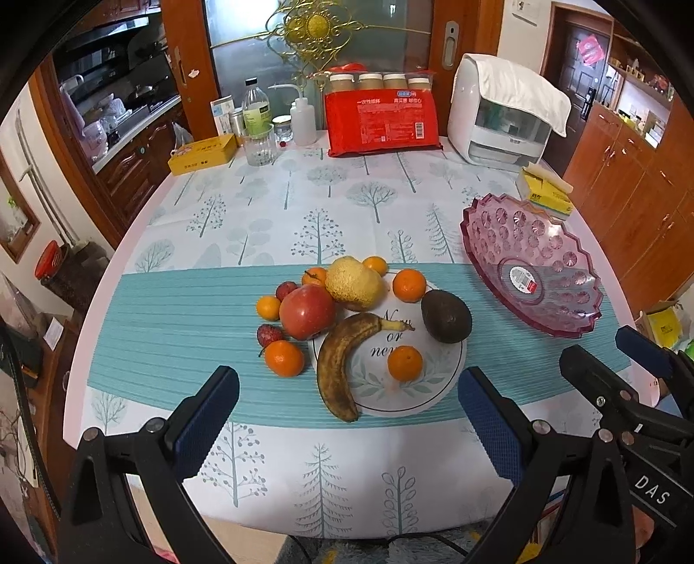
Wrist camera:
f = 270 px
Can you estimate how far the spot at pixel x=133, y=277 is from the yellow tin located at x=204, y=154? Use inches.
That's roughly 14.3 in.
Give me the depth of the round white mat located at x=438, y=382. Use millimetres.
Roughly 294 mm.
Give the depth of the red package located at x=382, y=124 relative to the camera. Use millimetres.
Estimated at 510 mm.
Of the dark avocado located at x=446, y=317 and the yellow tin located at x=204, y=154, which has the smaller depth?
Looks like the dark avocado.
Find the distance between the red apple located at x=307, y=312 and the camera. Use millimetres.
284 mm from the camera.
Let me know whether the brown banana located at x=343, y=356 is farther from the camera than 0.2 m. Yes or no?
yes
